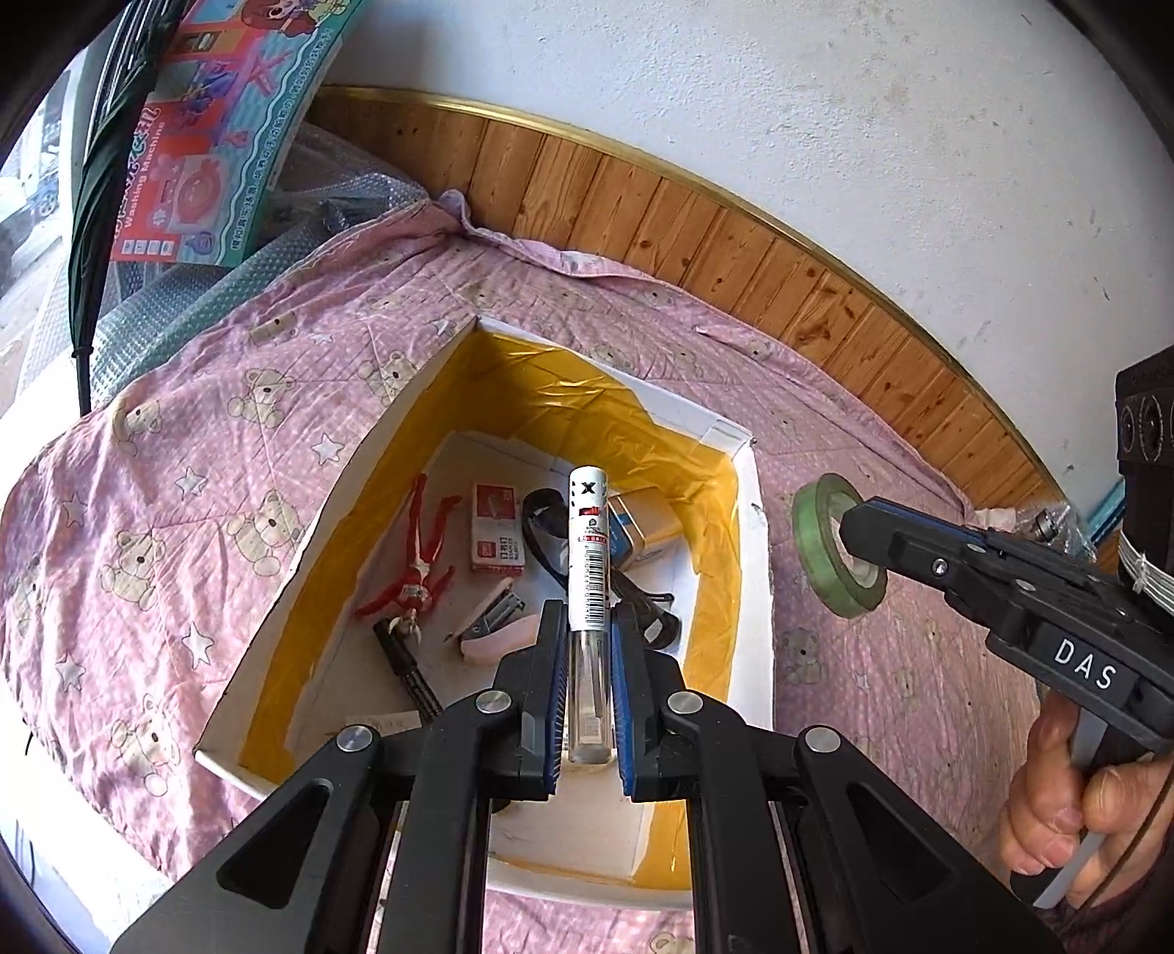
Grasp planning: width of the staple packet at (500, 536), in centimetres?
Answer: Roughly 3.3 cm.
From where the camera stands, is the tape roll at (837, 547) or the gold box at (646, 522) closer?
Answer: The tape roll, I think.
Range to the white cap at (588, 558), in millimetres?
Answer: I'd say 120 mm.
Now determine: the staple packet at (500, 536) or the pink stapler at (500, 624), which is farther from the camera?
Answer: The staple packet sits farther back.
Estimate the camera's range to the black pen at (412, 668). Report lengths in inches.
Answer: The black pen at (412, 668) sits about 9.6 in away.
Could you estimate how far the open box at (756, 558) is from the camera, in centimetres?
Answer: 26.0 cm or so.
